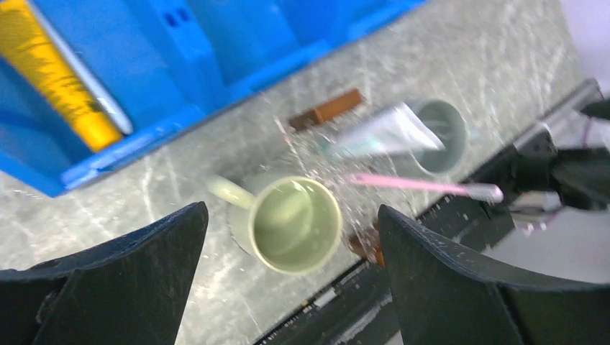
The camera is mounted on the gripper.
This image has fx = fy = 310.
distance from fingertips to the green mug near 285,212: 23 cm
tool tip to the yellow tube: 29 cm
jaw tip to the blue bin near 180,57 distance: 17 cm
